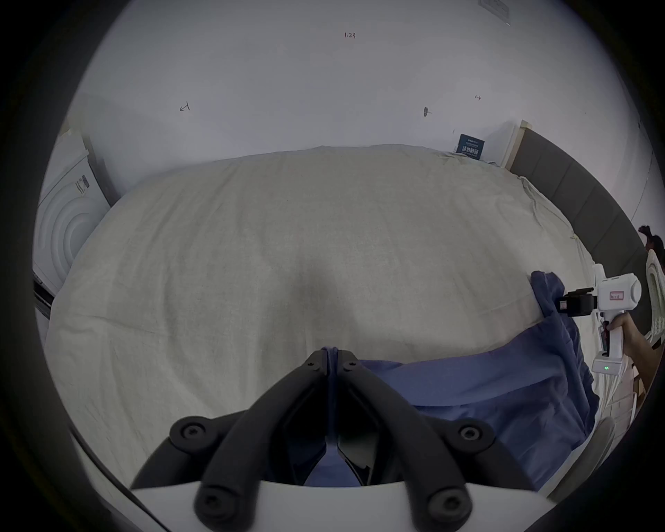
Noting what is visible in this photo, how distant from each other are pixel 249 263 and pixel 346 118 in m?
0.69

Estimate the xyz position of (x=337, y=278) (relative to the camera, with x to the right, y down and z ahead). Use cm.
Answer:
(0.6, 1.8, 27.7)

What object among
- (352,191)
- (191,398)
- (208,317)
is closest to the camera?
(191,398)

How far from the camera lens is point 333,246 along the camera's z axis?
0.32 m

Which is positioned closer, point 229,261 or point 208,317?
point 208,317

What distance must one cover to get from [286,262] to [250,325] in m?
0.11

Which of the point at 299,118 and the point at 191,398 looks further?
the point at 299,118

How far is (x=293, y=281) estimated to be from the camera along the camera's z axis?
0.27 metres

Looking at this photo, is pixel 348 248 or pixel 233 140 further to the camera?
pixel 233 140

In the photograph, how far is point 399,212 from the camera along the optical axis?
14.92 inches

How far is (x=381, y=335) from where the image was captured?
0.746 feet

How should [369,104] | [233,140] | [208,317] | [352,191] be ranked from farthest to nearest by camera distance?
[233,140] > [369,104] > [352,191] > [208,317]

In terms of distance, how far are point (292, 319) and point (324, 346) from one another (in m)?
0.05

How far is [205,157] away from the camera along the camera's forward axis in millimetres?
647

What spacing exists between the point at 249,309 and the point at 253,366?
0.251ft

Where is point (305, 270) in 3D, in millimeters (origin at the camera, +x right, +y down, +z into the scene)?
(-41, 6, 284)

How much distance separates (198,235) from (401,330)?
0.40 meters

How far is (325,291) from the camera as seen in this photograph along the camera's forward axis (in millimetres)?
263

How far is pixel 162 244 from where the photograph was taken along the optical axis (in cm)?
31.4

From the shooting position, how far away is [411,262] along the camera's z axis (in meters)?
0.30

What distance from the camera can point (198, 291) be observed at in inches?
9.96

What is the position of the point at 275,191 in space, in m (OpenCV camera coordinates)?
(-0.136, -0.178, 0.429)
